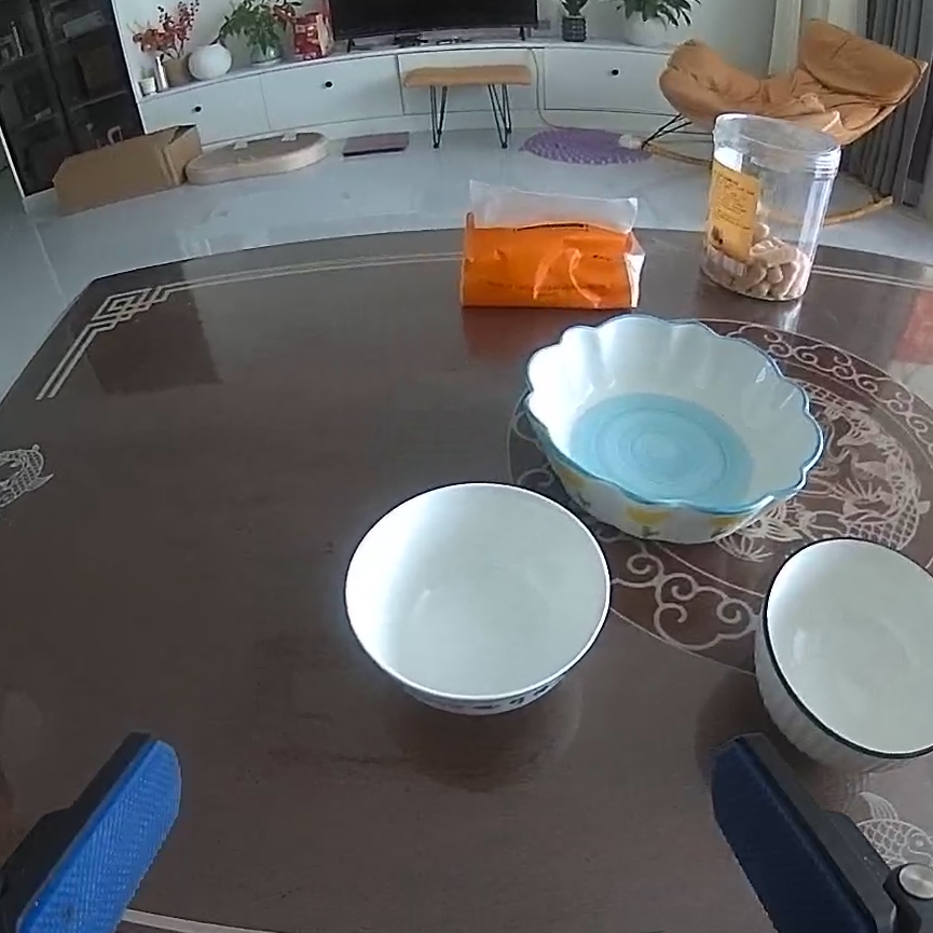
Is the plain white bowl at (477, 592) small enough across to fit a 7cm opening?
No
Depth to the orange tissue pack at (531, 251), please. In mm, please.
I'd say 485mm.
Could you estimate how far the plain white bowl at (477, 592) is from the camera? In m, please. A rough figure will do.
Approximately 0.32m.
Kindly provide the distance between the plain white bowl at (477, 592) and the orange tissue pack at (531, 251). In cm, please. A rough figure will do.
That's roughly 31cm.
